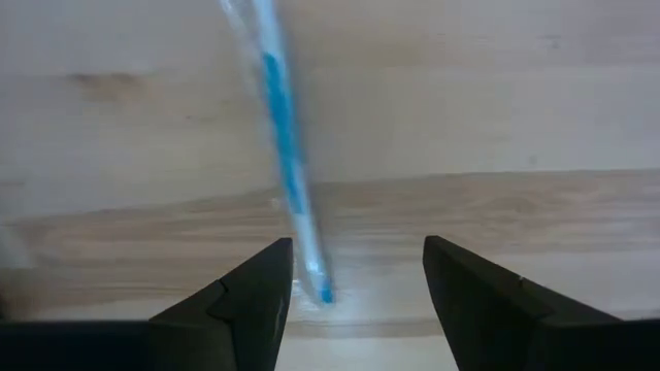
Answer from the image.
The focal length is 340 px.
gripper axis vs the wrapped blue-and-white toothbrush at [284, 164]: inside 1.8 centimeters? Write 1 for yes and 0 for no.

0

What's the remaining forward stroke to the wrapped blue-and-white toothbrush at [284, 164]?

That'd be 1.4 inches.

